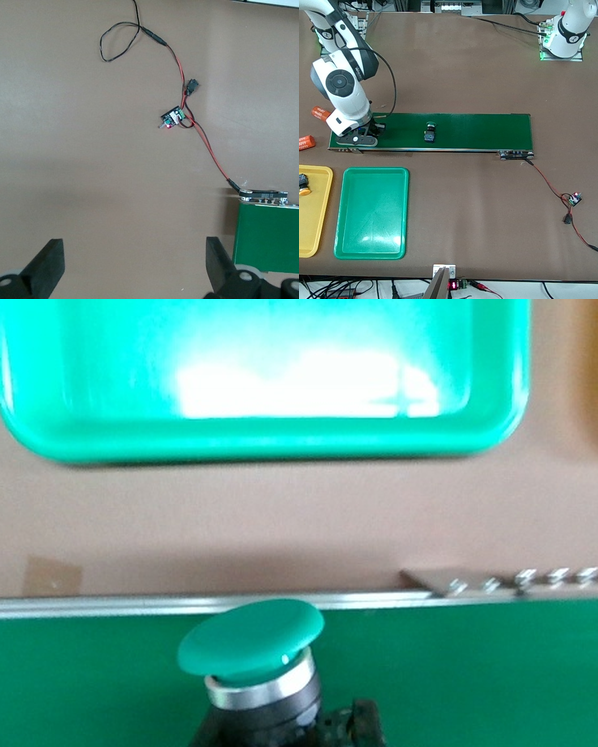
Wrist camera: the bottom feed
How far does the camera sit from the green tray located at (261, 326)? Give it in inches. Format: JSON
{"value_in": 10.4}
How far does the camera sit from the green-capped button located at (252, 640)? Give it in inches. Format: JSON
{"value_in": 5.3}
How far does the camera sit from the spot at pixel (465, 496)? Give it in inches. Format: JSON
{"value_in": 10.8}
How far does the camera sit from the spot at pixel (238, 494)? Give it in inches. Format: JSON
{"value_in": 10.7}
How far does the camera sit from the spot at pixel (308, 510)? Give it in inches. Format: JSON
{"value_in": 10.8}
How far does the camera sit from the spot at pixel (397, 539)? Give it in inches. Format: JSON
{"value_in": 10.8}
